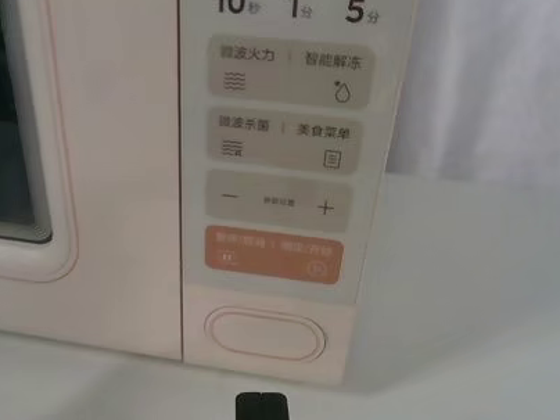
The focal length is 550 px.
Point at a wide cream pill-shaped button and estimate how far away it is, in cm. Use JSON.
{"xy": [266, 331], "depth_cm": 25.7}
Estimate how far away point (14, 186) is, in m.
0.248
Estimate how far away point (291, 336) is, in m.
0.256
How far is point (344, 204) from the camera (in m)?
0.216
